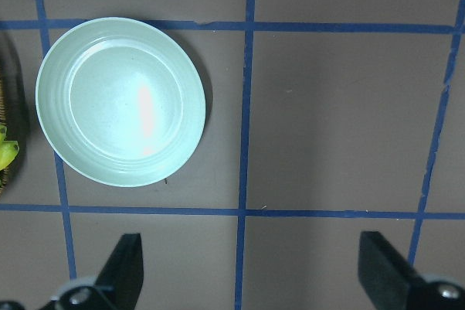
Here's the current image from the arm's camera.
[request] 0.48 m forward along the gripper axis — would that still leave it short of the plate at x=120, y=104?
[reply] No
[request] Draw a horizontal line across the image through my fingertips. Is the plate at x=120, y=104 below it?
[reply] No.
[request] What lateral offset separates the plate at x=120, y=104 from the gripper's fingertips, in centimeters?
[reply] 14.2 cm left or so.
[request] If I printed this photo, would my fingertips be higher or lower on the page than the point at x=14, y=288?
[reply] In the photo, the fingertips appear higher than the point at x=14, y=288.
